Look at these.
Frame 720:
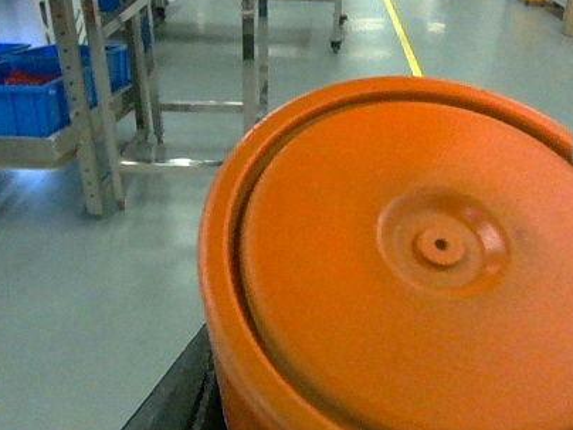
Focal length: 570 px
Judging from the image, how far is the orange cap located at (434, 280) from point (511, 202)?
1.3 centimeters
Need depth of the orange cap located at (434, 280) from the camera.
6.4 centimeters
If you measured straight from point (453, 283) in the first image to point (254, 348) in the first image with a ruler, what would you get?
2.3 centimeters
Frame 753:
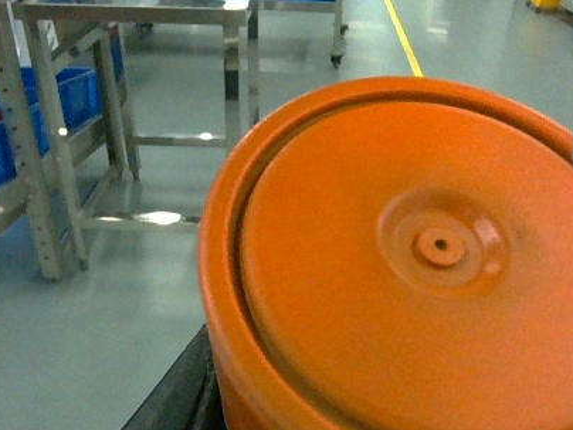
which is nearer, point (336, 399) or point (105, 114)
point (336, 399)
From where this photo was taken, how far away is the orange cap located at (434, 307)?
6.4 centimeters
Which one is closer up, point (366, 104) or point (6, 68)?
point (366, 104)
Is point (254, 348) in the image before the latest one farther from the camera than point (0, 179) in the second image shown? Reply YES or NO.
NO
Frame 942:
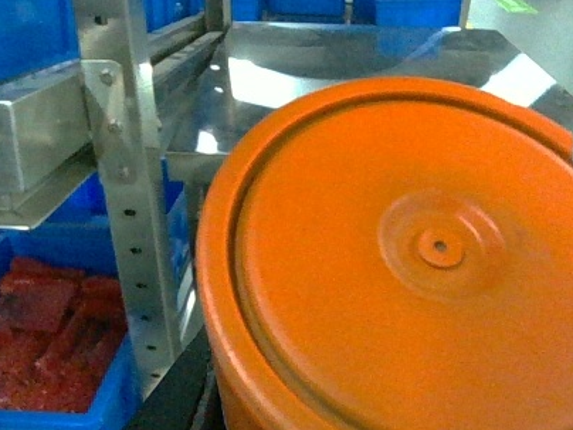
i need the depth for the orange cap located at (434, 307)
6.2 centimeters
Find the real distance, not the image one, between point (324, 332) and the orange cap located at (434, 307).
1.2 centimeters
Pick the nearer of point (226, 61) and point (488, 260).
point (488, 260)
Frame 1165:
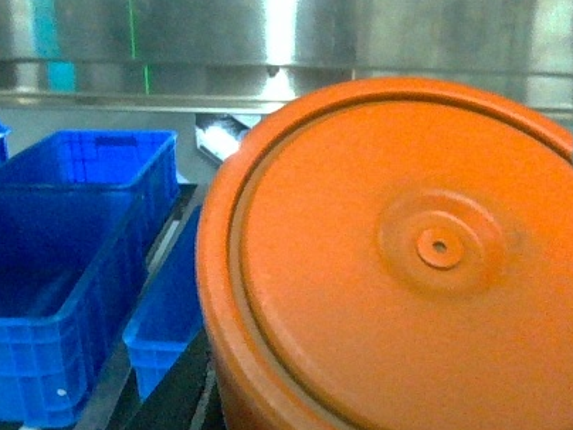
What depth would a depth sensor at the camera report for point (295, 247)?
6.2 centimeters
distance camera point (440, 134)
6.5 centimeters
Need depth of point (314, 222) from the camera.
6.2 centimeters
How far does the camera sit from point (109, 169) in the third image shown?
56.2 centimeters
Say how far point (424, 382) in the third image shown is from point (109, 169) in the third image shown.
54.0 centimeters
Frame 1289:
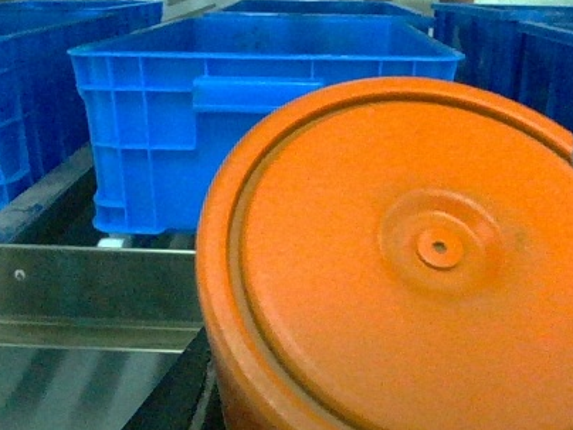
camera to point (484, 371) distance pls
6.1 centimeters
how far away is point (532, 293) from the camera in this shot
6.2 centimeters
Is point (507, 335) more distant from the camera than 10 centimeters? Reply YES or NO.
NO
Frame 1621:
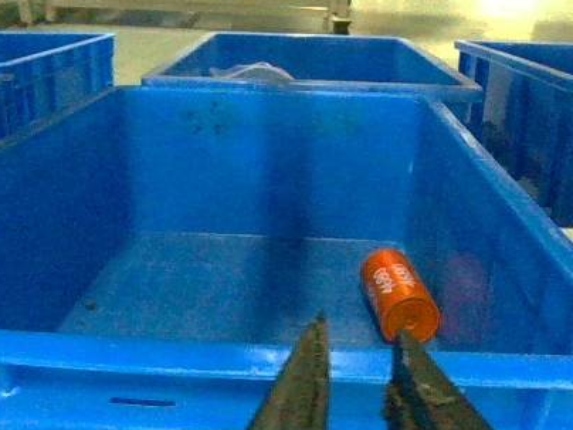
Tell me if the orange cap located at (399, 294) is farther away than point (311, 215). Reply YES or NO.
NO
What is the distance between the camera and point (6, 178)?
36.5 centimeters
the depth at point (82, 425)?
17.1 centimeters
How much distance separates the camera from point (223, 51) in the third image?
97.8 centimeters
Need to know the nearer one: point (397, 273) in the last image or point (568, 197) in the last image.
point (397, 273) in the last image
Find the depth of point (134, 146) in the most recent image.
57.4 centimeters
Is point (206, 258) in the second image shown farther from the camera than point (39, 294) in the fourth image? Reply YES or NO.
NO
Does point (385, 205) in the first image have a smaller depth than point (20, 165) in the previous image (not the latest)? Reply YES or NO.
YES
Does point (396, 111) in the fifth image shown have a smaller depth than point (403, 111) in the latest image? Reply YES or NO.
YES
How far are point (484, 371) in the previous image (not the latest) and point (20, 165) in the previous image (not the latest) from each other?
58.3 centimeters
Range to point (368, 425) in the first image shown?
6.2 centimeters
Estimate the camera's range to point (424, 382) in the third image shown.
6.0 centimeters
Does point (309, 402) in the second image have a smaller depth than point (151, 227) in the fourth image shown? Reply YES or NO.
YES
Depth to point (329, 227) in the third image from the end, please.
6.2 centimeters
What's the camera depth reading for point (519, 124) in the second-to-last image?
6.6 centimeters
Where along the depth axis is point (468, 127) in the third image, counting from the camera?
6.5 centimeters
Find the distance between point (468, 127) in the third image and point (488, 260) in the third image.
1.5 centimeters
